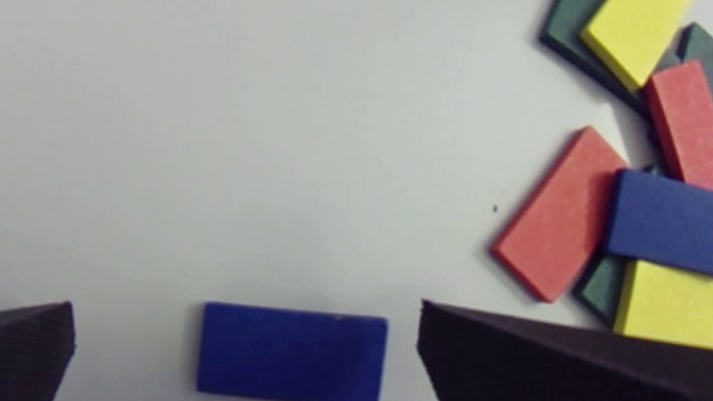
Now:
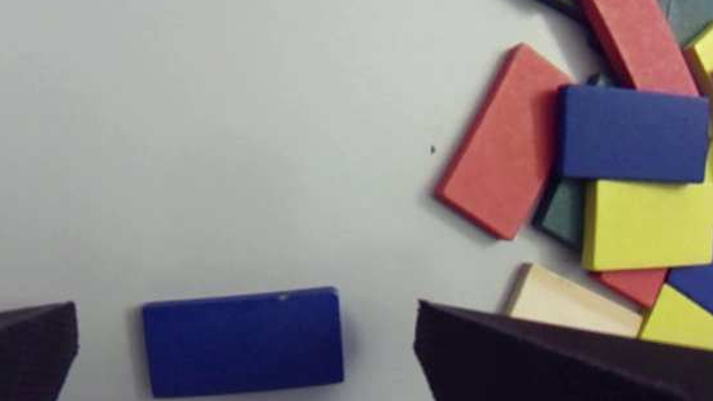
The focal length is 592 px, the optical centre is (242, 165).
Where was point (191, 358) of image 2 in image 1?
[239, 359]
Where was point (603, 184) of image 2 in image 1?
[642, 265]
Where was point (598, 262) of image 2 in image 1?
[626, 334]
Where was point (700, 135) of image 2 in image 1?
out of view
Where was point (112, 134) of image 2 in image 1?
[209, 141]
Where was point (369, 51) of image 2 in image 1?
[453, 110]
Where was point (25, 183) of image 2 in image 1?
[118, 170]
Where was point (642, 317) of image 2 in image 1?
hidden
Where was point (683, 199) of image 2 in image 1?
out of view
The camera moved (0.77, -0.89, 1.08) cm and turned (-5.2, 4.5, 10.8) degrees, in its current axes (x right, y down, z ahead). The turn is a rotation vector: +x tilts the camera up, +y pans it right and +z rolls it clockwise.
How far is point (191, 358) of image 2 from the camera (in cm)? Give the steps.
In image 1: (239, 359)
Lens distortion: too large to triangulate
Depth by eye ≈ 12.3 cm
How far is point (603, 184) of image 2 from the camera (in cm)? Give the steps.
In image 1: (642, 265)
Lens distortion: too large to triangulate
Depth by eye ≈ 11.7 cm
